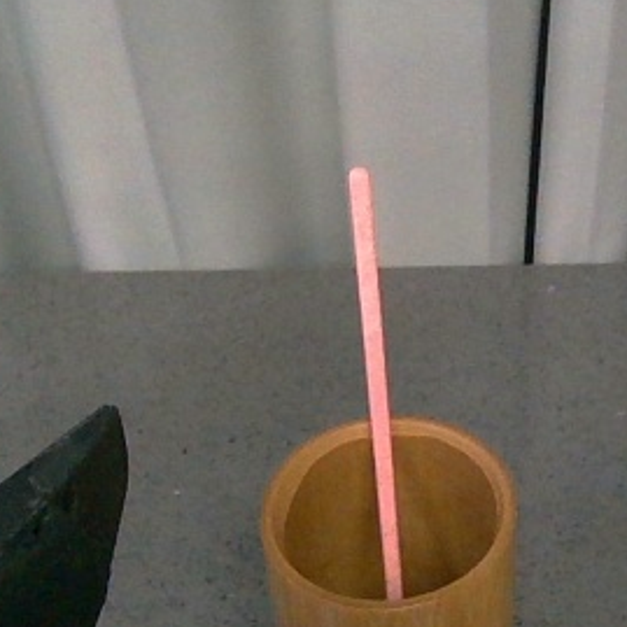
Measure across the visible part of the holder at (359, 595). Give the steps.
True span ≈ 7.2 cm
Endpoints: (273, 595), (513, 595)
Apparent span = 513 - 273 = 240 px
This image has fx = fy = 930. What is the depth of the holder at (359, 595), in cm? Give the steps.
Depth = focal length · true span / apparent span = 930 · 7.2 / 240 = 27.9 cm
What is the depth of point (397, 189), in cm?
62.4
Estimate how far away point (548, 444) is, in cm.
49.7
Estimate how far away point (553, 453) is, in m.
0.491
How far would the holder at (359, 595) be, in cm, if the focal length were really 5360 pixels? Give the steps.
Depth = focal length · true span / apparent span = 5360 · 7.2 / 240 = 160.8 cm
